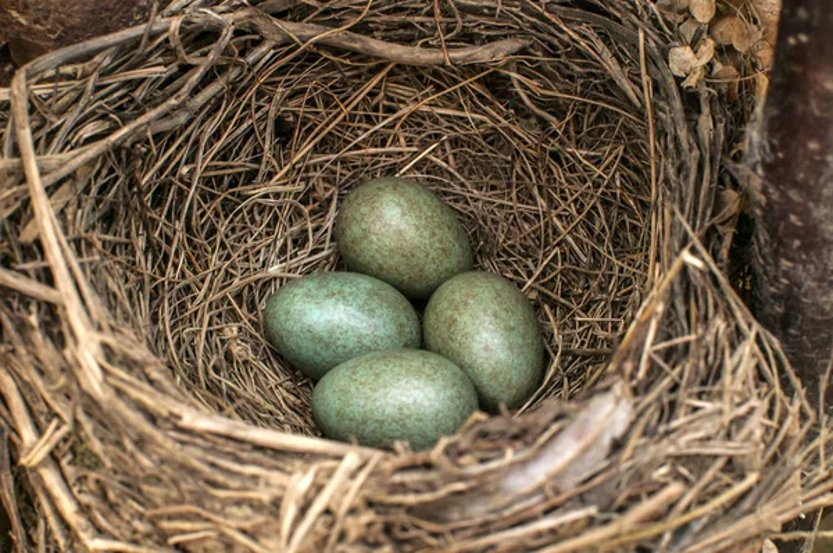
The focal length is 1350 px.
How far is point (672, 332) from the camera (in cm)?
22.4
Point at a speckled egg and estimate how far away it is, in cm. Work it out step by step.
Pixel: (393, 399)
Opposite edges: (313, 405), (476, 393)
Apparent size = √((476 - 313)² + (405 - 393)²) = 163 px
Actual size ≈ 3.0 cm
Depth = focal length × actual size / apparent size = 1350 × 3.0 / 163 = 24.8 cm
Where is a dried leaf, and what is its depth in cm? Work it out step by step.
Pixel: (575, 446)
Opposite edges: (506, 493), (630, 402)
Apparent size = √((630 - 506)² + (493 - 402)²) = 154 px
Actual size ≈ 2.4 cm
Depth = focal length × actual size / apparent size = 1350 × 2.4 / 154 = 21.0 cm
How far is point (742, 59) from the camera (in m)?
0.255
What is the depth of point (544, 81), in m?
0.281
